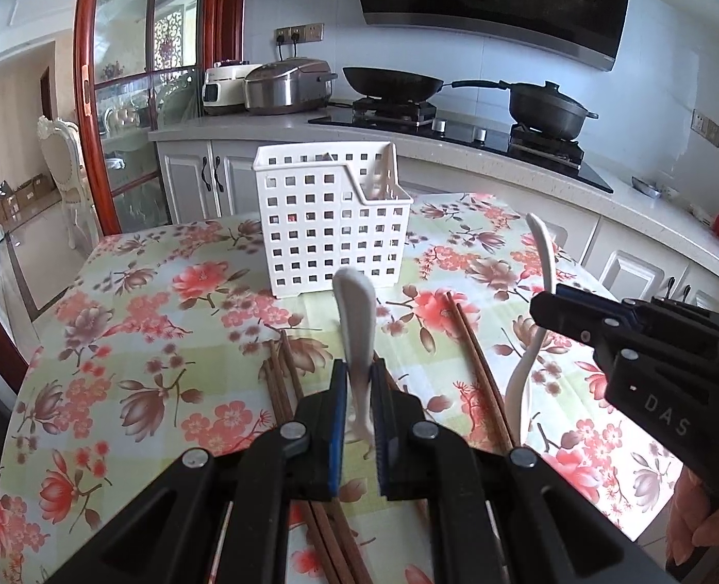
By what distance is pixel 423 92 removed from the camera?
2.491 feet

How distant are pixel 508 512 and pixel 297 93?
1.19 meters

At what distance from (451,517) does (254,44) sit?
1.78 metres

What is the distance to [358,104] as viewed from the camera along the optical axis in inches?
32.86

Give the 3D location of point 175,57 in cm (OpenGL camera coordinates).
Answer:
(-89.1, 113.4, -102.9)

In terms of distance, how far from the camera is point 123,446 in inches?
7.26

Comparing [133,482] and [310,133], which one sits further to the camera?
[310,133]

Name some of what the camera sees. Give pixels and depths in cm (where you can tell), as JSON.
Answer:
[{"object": "kitchen counter", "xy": [464, 149], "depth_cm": 60.7}, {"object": "basket", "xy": [330, 231], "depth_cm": 30.3}, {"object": "white spoon", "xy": [356, 324]}]

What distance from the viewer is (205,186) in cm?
101.6

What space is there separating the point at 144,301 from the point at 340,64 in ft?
4.10

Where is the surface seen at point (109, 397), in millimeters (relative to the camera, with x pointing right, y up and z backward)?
(-234, -98, -217)

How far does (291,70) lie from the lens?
2.872 feet

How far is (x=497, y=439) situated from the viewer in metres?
0.22

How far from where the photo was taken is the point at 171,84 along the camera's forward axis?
3.608 ft

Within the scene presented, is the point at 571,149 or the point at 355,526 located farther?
the point at 571,149

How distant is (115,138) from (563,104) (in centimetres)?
161.9

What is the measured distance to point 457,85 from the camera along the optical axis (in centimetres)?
79.5

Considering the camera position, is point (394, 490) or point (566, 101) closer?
point (394, 490)
